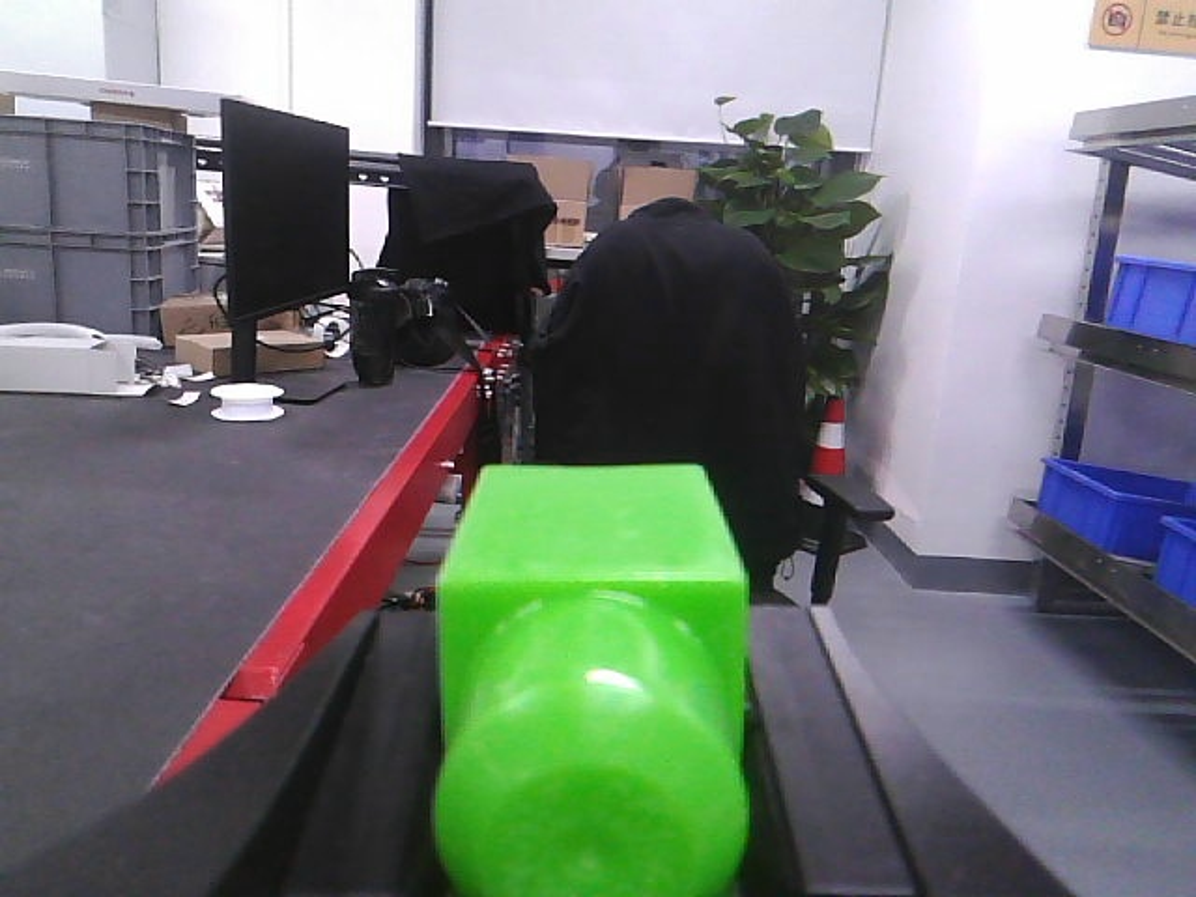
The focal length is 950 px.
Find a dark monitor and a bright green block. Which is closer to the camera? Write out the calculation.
Dark monitor: pixel (284, 159), depth ≈ 144.8 cm
Bright green block: pixel (591, 597), depth ≈ 8.8 cm
Depths: 8.8 < 144.8
Closer: bright green block
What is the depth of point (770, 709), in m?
0.09
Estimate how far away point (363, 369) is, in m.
1.66
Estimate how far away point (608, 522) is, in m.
0.10
